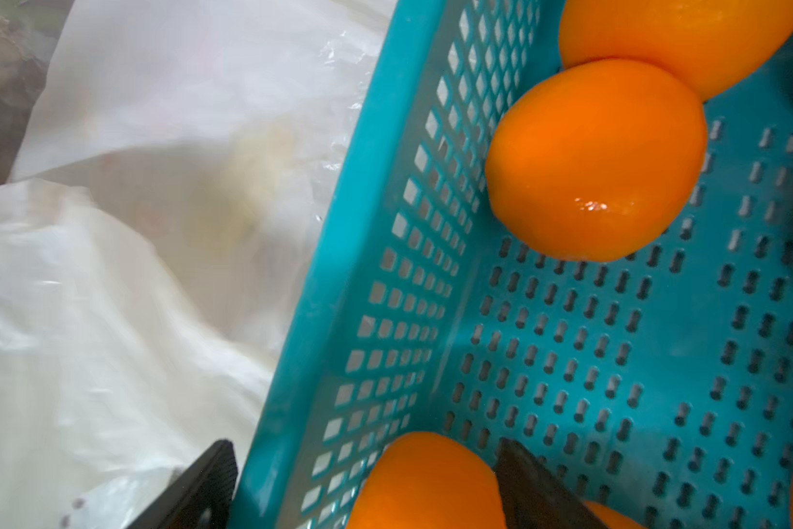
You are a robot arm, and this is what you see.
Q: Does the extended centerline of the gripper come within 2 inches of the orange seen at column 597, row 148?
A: Nope.
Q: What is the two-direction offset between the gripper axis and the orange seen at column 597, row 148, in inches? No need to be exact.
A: 3 inches to the right, 3 inches up.
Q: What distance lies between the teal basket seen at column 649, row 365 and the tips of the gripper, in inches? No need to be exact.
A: 5 inches.
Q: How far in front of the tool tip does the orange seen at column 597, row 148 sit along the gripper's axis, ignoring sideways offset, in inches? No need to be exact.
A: 2 inches.
